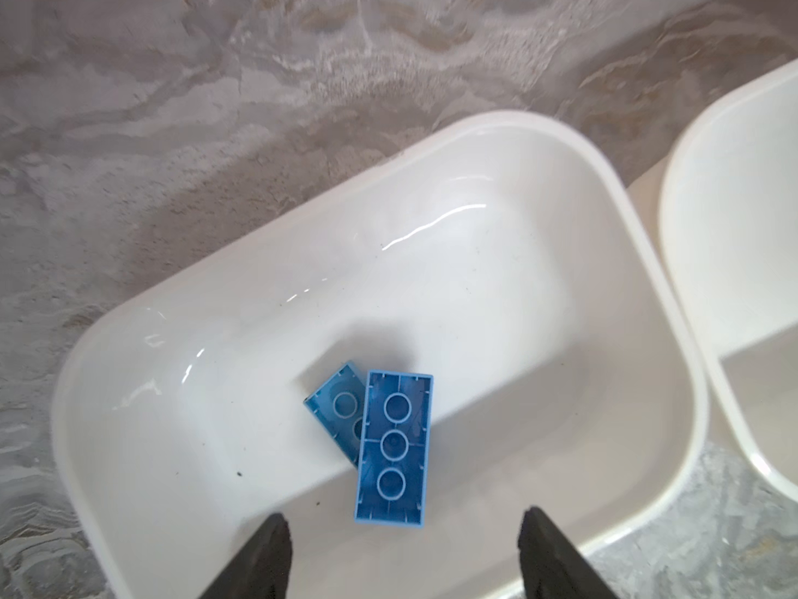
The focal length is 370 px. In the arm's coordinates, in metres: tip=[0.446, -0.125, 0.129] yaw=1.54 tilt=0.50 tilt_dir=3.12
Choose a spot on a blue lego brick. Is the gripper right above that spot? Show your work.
Blue lego brick: at (394, 444)
Where the gripper would land: (405, 440)
Error right in the picture ≈ -0.006 m
Error up in the picture ≈ -0.001 m
Picture right, in the arm's axes = (cos(yaw), sin(yaw)) = (cos(1.54), sin(1.54)) = (0.031, 1.000)
Picture up, in the arm's axes = (-sin(yaw), cos(yaw)) = (-1.000, 0.031)
Move = error right × picture right + error up × picture up = -0.006 × (0.031, 1.000) + (-0.001) × (-1.000, 0.031) = (0.001, -0.006) m
Goal = tip + move = (0.446, -0.125) + (0.001, -0.006) = (0.447, -0.131) m
Length of the move = √(0.001² + (-0.006)²) = 0.006 m
Lined up (within 0.02 m)? 0.006 < 0.02, so yes
